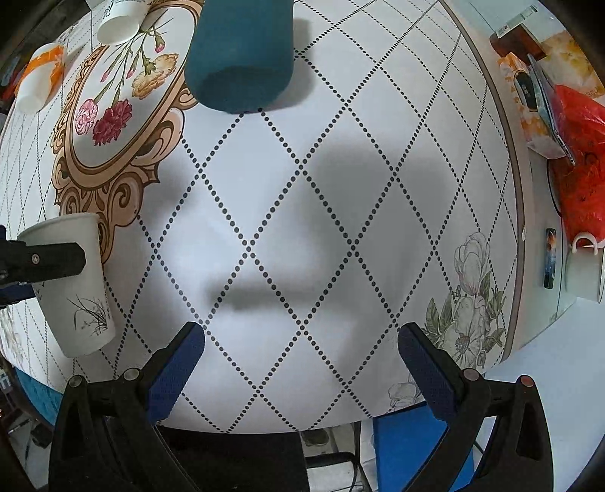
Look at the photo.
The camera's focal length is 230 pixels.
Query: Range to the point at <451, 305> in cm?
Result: It's 15.9 cm away.
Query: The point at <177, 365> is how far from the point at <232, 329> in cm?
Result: roughly 6.2 cm
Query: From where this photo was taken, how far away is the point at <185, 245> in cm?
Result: 12.8 cm, roughly.
